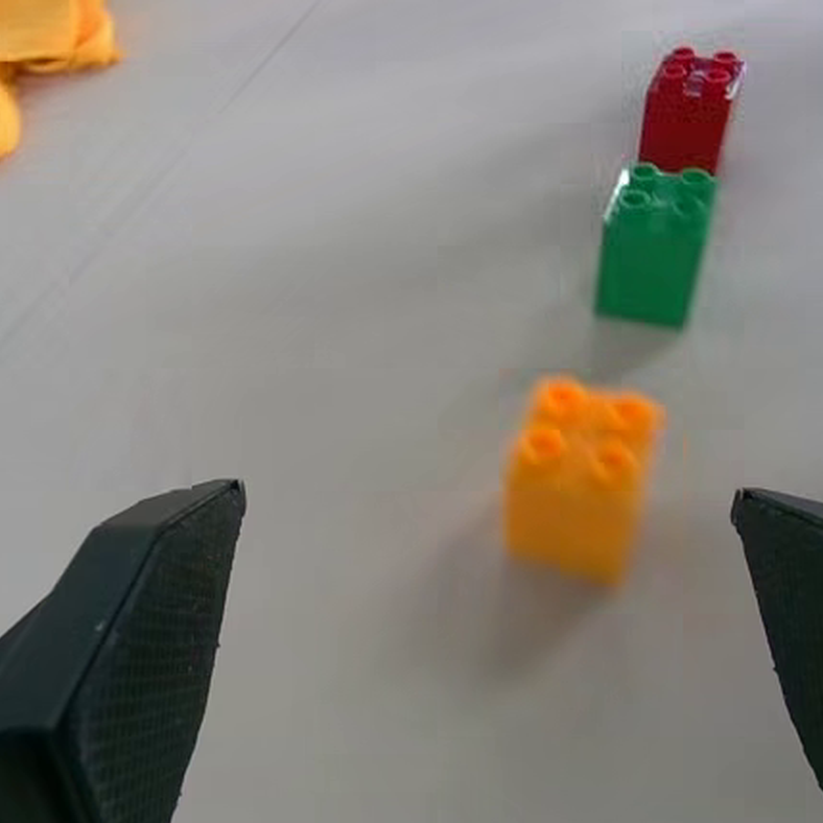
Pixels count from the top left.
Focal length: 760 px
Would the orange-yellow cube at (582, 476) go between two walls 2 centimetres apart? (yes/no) no
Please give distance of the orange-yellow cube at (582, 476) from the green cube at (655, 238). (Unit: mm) Roughly 92 millimetres.
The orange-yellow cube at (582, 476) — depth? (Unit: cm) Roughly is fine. Estimated at 17 centimetres.
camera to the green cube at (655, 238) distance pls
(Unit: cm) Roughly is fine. I'd estimate 22 centimetres.
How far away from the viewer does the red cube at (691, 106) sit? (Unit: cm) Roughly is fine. 26 centimetres.
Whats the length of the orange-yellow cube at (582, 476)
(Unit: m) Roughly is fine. Around 0.05 metres, longest side.
